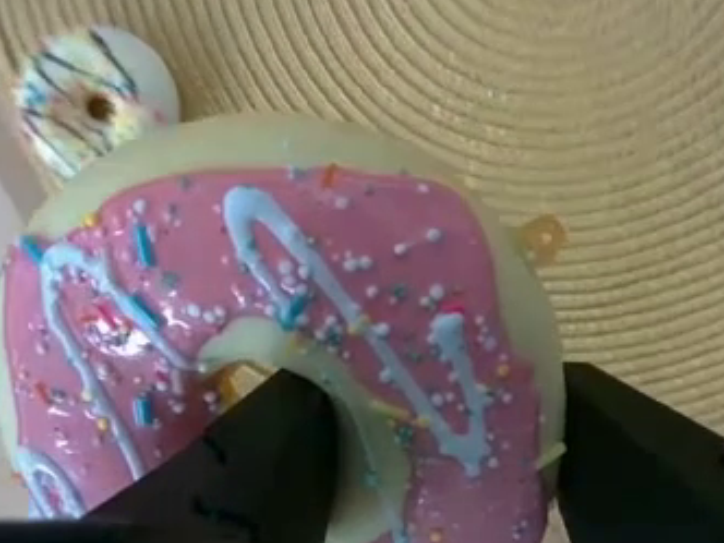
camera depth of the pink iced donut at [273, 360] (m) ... 0.083
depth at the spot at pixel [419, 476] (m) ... 0.087
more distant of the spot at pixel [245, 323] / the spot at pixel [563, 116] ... spot at pixel [563, 116]
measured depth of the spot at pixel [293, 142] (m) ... 0.083
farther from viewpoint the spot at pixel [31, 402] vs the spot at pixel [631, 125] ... spot at pixel [631, 125]
